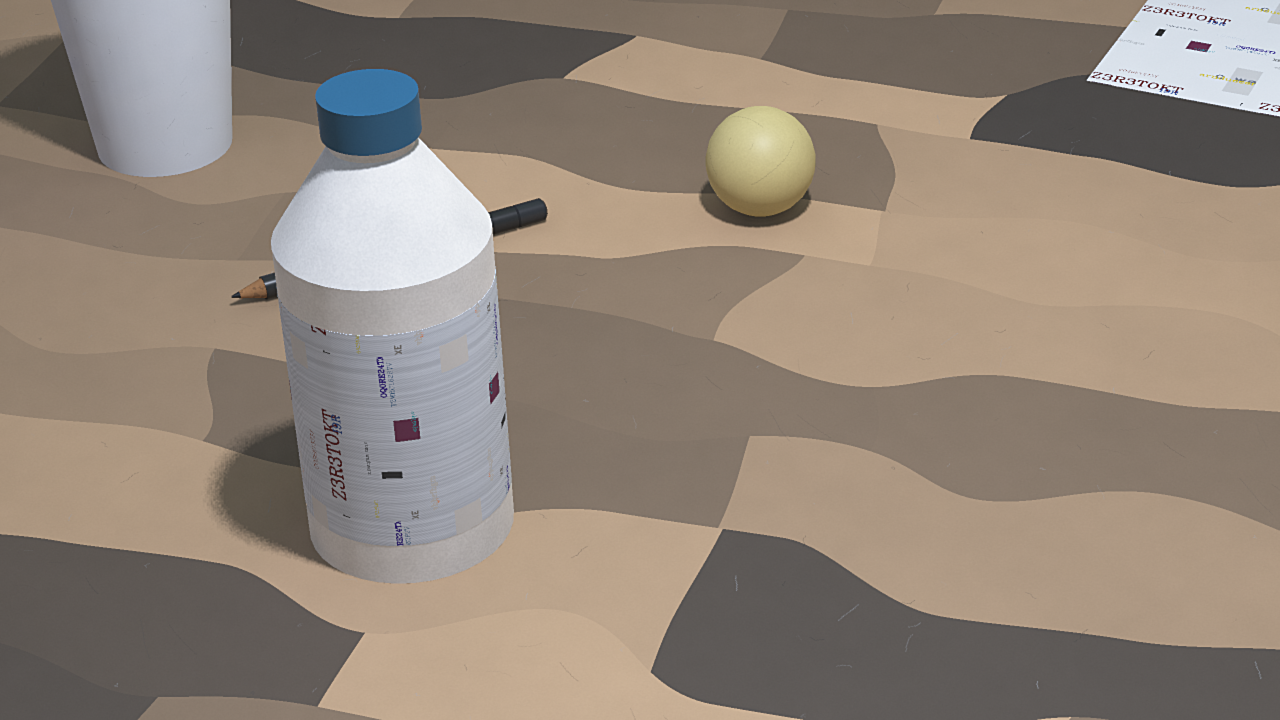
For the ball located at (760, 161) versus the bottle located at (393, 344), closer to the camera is the bottle.
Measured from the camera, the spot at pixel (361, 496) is 74.6 centimeters away.
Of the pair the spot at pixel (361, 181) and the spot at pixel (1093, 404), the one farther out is the spot at pixel (1093, 404).
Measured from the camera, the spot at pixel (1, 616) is 75.5 centimeters away.
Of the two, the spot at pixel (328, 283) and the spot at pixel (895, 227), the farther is the spot at pixel (895, 227).
